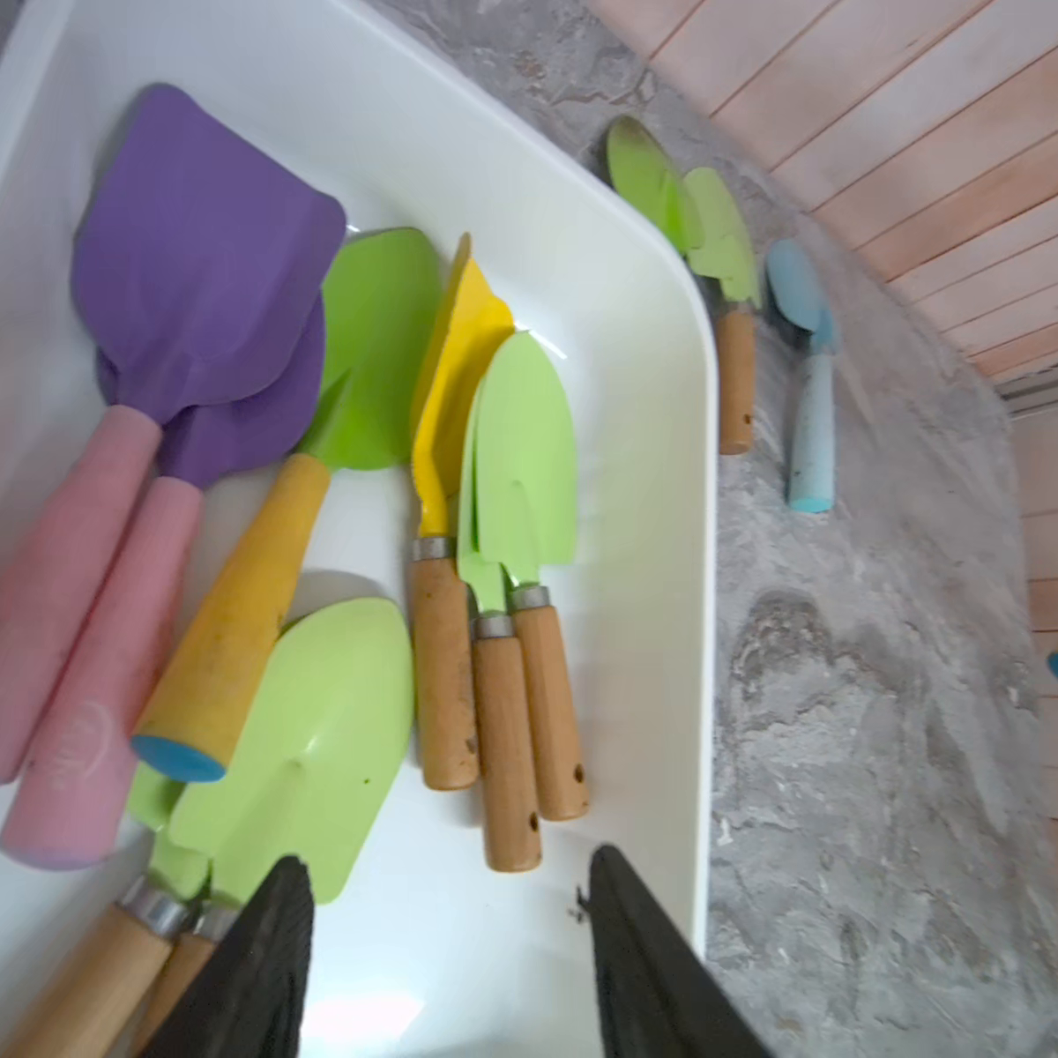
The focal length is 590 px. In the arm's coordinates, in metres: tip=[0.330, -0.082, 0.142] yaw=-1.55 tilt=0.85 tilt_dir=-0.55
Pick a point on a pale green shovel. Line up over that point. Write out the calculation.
Pale green shovel: pixel (298, 733)
Spot straight below the gripper: (270, 780)
Gap right in the image ~ 0.007 m
Gap up in the image ~ 0.012 m
Image right, in the arm's axes = (cos(yaw), sin(yaw)) = (cos(-1.55), sin(-1.55)) = (0.021, -1.000)
Image up, in the arm's axes = (-sin(yaw), cos(yaw)) = (1.000, 0.021)
Move = gap right * image right + gap up * image up = 0.007 * (0.021, -1.000) + 0.012 * (1.000, 0.021) = (0.012, -0.007) m
New position = tip + move = (0.330, -0.082) + (0.012, -0.007) = (0.342, -0.089) m
Distance to move = sqrt(0.012**2 + (-0.007)**2) = 0.014 m
Lined up already (within 0.02 m)? 0.014 < 0.02, so yes
